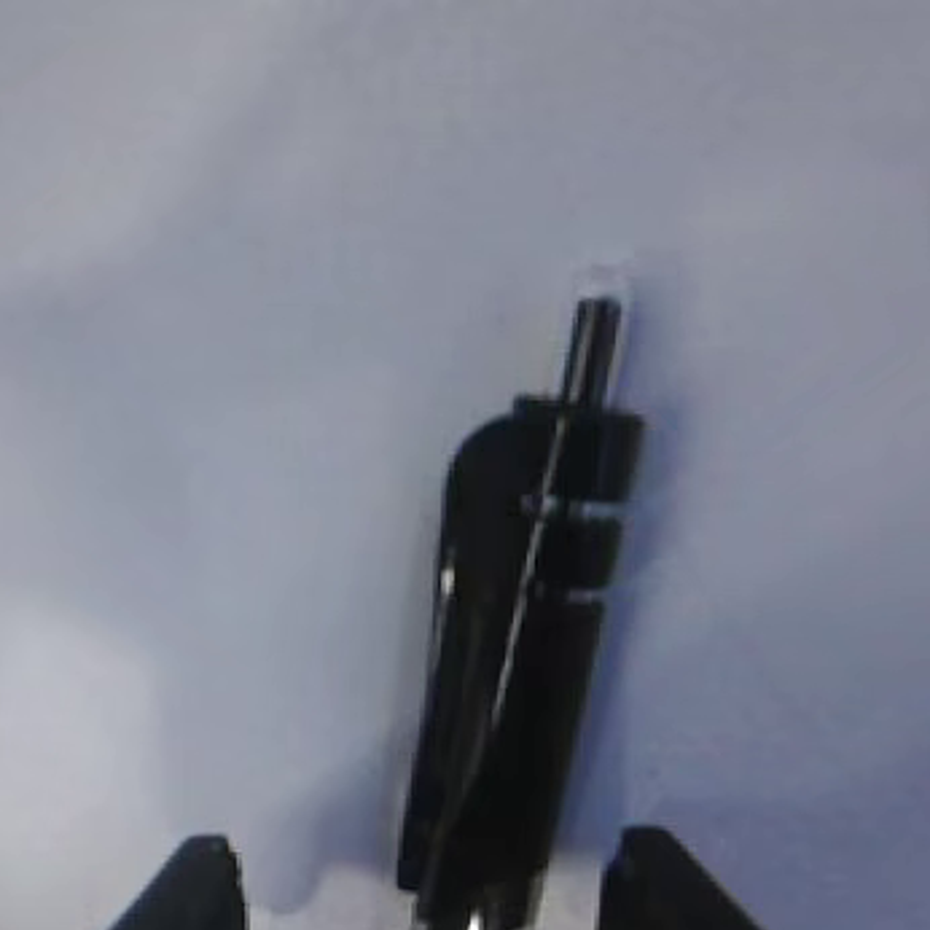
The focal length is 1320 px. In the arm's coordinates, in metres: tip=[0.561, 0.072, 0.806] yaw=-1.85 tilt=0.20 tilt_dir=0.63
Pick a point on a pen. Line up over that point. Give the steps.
Pen: pixel (498, 807)
Going straight down, the gripper lands at: (412, 867)
Gap right in the picture ~ 0.008 m
Gap up in the picture ~ 0.006 m
Picture right, in the arm's axes = (cos(yaw), sin(yaw)) = (cos(-1.85), sin(-1.85)) = (-0.276, -0.961)
Picture up, in the arm's axes = (-sin(yaw), cos(yaw)) = (0.961, -0.276)
Move = gap right * picture right + gap up * picture up = 0.008 * (-0.276, -0.961) + 0.006 * (0.961, -0.276) = (0.004, -0.009) m
Goal = tip + move = (0.561, 0.072) + (0.004, -0.009) = (0.565, 0.063) m
Distance to move = sqrt(0.004**2 + (-0.009)**2) = 0.010 m
Lined up before moving (within 0.02 m)? 0.010 < 0.02, so yes
